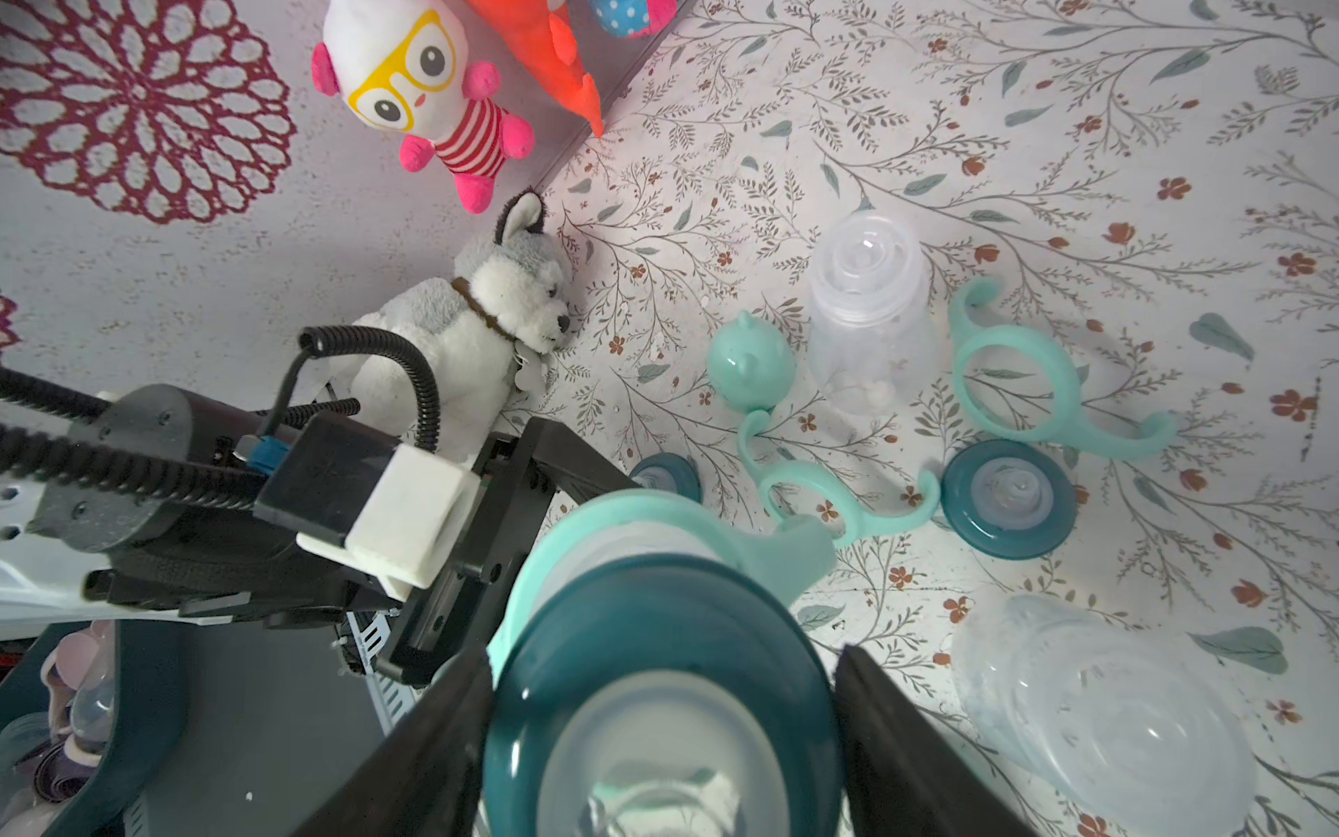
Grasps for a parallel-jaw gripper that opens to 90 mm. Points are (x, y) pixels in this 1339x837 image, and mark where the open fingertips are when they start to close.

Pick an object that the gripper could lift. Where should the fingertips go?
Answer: [[792, 309], [951, 289]]

